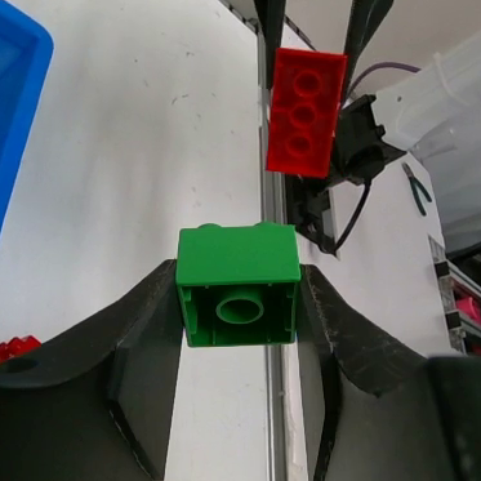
Ranked by vertical place in the image, with rank 1 nearest the top edge, which of the red lego located at <307, 76> or the green lego located at <237, 274> has the lower-numbered rank?

the red lego

Viewed upside down, would the green lego located at <237, 274> look lower in the photo than the red lego located at <307, 76>?

no

